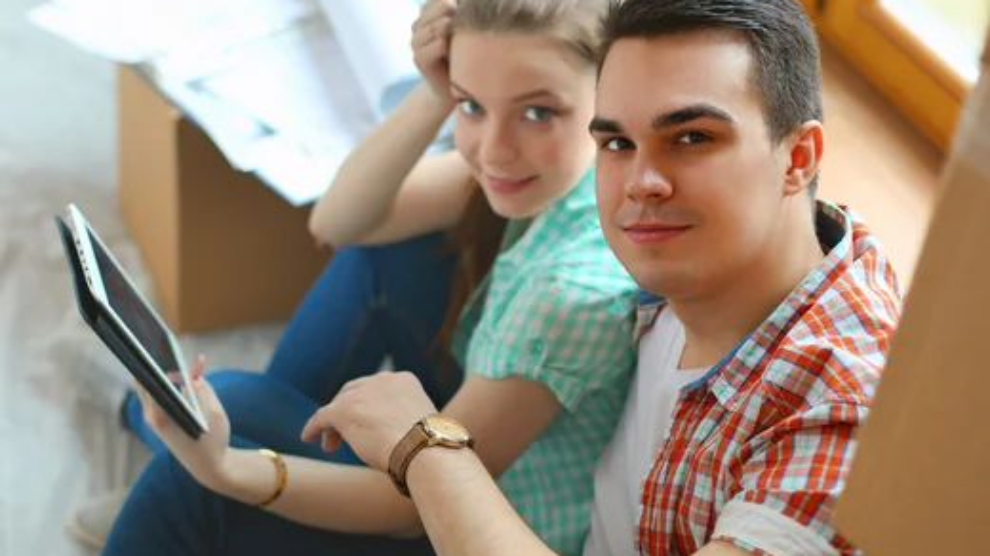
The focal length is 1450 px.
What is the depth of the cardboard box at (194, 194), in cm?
189.9
